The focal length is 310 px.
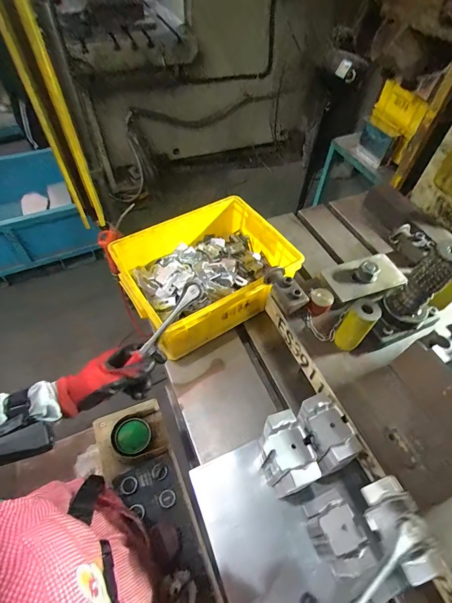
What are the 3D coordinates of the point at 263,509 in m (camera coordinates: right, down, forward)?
(0.060, 0.335, 0.501)

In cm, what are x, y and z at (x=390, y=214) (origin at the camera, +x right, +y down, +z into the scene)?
(48.8, -25.7, 92.2)

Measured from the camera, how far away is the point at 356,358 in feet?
1.686

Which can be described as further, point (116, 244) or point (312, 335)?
point (116, 244)

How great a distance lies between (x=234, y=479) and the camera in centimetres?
52.5

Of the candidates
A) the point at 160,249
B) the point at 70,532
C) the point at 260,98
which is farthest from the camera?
the point at 260,98

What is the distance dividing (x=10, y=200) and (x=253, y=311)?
237.8cm

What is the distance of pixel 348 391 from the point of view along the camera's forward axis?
18.85 inches

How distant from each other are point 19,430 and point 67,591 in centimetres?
20.6

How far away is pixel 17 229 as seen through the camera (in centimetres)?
177.8

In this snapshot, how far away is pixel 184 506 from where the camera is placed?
61.2 centimetres

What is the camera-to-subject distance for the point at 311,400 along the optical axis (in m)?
0.464

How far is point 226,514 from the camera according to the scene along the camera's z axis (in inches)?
19.80

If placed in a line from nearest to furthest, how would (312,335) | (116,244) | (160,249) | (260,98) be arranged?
(312,335)
(116,244)
(160,249)
(260,98)

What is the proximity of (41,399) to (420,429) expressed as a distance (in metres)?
0.529

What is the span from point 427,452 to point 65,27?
233.4 centimetres

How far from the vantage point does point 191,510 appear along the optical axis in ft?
1.993

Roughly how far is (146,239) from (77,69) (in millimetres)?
1956

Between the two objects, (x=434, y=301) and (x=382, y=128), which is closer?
(x=434, y=301)

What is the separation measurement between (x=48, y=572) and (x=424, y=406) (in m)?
0.481

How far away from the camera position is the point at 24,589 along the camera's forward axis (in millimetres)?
209

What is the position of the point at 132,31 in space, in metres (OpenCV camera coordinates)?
(-0.510, -1.472, 1.699)

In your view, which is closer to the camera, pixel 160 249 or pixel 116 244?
pixel 116 244
